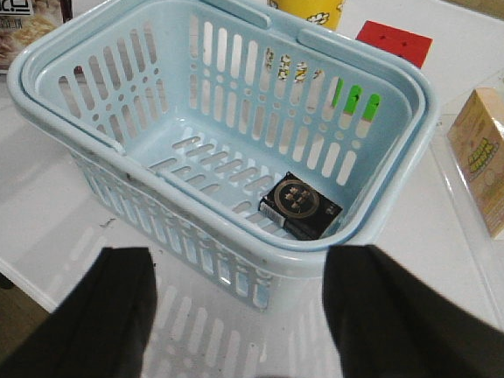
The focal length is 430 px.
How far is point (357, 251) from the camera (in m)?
0.108
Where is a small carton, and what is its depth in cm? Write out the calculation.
Pixel: (479, 135)
Edges: (479, 87), (479, 210)
Size in the image = 210 - 87 = 123 px
Physical size ≈ 14.1 cm
Distance = focal length * physical size / size in the image = 430 * 14.1 / 123 = 49.3 cm
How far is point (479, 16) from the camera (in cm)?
75.8
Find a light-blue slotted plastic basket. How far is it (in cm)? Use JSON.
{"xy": [185, 93], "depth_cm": 53.3}
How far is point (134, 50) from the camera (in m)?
0.493
